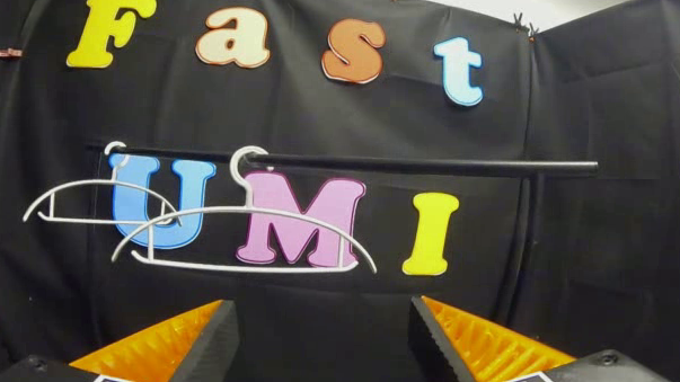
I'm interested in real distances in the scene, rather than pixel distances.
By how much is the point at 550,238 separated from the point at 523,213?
0.139 meters

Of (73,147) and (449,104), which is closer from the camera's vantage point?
(73,147)

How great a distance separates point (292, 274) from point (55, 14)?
122.5 centimetres

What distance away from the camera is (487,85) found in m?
1.171

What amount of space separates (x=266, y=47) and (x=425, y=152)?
1.989 feet

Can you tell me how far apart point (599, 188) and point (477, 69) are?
63.8 cm

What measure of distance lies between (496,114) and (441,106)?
234 millimetres

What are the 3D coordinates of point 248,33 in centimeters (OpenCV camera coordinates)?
(-27.6, -53.5, 97.2)

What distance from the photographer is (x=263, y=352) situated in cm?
94.0

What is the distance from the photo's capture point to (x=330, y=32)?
3.397 feet

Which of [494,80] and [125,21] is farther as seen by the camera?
[494,80]

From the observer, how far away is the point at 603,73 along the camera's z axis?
0.960 meters

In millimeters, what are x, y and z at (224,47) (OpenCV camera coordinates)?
(-341, -474, 955)

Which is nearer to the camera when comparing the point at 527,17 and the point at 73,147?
the point at 73,147

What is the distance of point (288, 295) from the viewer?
96.1cm

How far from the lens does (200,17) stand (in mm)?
936

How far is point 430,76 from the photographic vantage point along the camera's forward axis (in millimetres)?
1111

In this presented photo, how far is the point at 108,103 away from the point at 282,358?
97.9 centimetres

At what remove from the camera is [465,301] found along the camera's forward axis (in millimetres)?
1078

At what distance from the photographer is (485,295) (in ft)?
3.592

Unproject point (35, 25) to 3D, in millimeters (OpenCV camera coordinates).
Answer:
(-1017, -578, 756)
